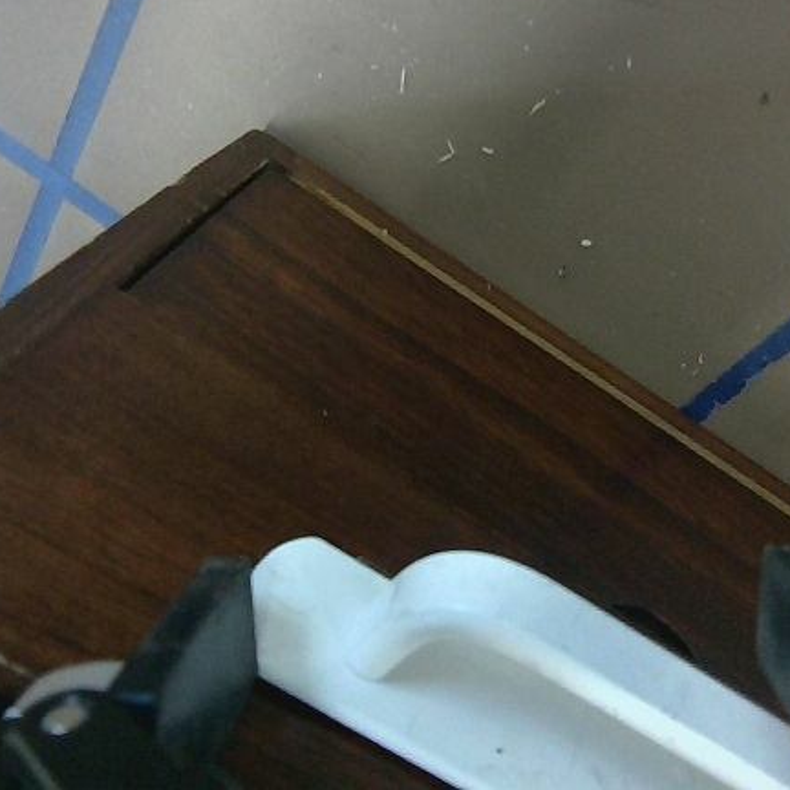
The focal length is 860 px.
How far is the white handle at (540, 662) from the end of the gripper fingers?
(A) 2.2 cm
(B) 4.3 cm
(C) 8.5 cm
A
